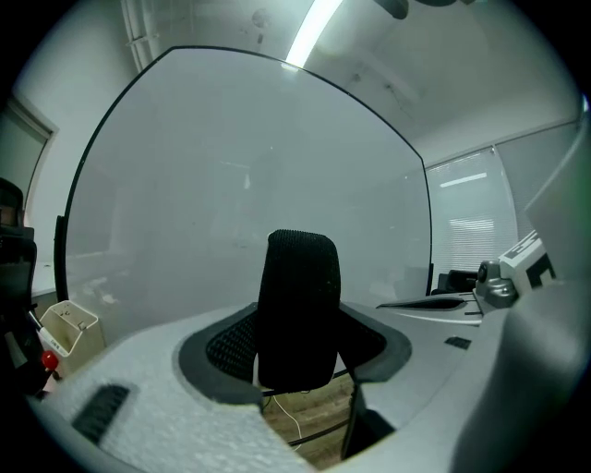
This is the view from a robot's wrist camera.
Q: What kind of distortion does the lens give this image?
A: It has strong fisheye distortion, with straight edges bowed and the corners dark.
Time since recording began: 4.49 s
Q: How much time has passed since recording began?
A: 4.49 s have passed since recording began.
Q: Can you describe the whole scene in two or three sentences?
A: A wide fisheye view shows an indoor room with a large, blank pale panel in a dark frame filling the middle. In front of it stands a black, upright padded object, with light grey surfaces spreading out around it. A cream container sits on the left, while a window with blinds and some grey equipment are on the right.
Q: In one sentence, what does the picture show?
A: It shows a fisheye view of an office-like room with a black padded object standing in front of a big, blank framed panel.
Q: Is it more than 0.2 meters from the camera to the point near <297, 296>? Reply YES or NO.
A: NO
